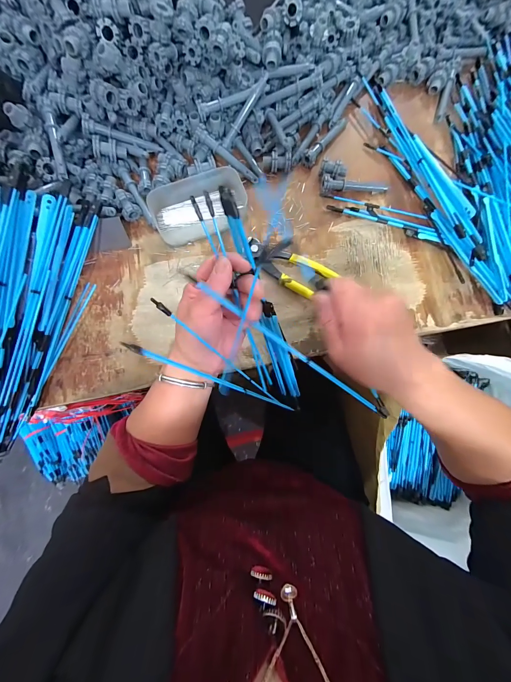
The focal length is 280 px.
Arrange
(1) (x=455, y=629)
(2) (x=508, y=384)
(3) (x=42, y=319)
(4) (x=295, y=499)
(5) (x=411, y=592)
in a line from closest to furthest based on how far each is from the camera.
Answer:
(1) (x=455, y=629) < (5) (x=411, y=592) < (4) (x=295, y=499) < (3) (x=42, y=319) < (2) (x=508, y=384)

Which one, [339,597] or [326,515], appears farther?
[326,515]

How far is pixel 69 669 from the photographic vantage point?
145 mm

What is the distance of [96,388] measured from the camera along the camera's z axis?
1.117 ft

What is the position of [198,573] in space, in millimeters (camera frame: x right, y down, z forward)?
(-40, 163, 194)

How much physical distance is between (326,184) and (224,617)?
1.453 feet

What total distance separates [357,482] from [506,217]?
0.463 m

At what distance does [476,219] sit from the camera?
0.372 meters

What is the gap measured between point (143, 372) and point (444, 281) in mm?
418

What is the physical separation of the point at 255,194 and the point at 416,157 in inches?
8.71

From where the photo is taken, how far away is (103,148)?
34.3cm

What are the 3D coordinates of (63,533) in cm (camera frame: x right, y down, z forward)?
(-18.4, 18.3, 26.3)

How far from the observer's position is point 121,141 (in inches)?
13.82

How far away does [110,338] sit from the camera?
350mm

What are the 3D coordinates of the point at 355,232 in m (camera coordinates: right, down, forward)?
(0.139, -0.150, 0.382)

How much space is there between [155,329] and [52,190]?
206mm

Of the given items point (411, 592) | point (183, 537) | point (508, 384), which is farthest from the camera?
point (508, 384)

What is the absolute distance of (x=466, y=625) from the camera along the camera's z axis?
157mm

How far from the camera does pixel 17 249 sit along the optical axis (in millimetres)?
292

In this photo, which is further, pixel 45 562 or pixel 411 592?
pixel 45 562

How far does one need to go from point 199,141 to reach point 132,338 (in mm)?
270

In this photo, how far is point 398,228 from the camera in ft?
1.247

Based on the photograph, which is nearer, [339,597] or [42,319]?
[339,597]
